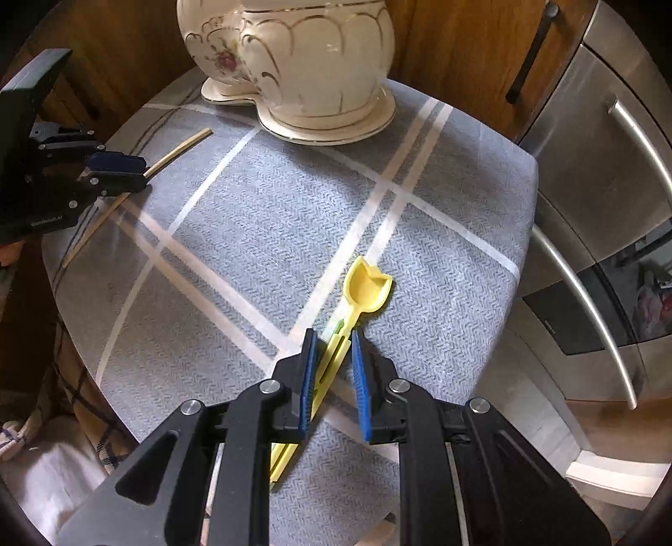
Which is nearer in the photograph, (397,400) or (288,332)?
(397,400)

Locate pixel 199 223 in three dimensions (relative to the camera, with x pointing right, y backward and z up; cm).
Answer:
(-8.6, -15.0, 3.4)

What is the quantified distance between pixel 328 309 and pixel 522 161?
0.678ft

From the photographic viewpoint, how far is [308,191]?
0.154 metres

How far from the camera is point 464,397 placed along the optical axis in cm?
11.5

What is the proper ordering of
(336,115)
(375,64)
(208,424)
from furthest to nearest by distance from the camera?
(336,115), (375,64), (208,424)

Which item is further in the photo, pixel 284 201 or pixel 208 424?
pixel 284 201

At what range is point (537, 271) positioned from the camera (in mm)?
334

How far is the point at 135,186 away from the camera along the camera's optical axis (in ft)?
0.501

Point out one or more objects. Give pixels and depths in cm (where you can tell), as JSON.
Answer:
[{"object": "yellow spoon", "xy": [368, 290], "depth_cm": 13.3}, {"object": "steel appliance", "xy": [605, 177]}]

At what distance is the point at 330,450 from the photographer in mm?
109

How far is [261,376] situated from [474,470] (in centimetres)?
10.6

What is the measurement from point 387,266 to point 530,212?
5.04 inches

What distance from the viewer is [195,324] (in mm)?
130

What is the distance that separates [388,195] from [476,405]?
0.126m

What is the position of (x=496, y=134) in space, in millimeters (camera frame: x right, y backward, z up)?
(147, -172, 127)

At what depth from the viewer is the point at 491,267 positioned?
0.136 meters

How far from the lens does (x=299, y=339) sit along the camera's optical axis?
0.418 ft
